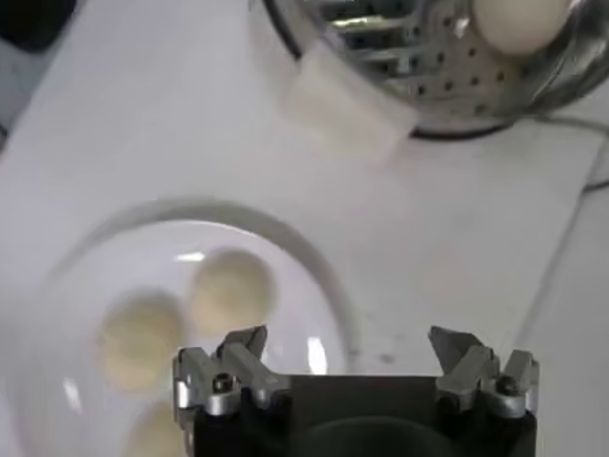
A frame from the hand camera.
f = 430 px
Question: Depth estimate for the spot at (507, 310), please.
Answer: approximately 49.1 centimeters

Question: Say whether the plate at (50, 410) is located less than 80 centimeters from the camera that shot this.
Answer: yep

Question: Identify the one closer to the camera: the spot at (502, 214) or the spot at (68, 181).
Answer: the spot at (68, 181)

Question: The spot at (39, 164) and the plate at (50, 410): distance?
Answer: approximately 23.4 centimeters

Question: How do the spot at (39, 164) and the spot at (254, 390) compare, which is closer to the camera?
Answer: the spot at (254, 390)

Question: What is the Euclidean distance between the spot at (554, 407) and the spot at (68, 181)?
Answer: approximately 56.6 centimeters

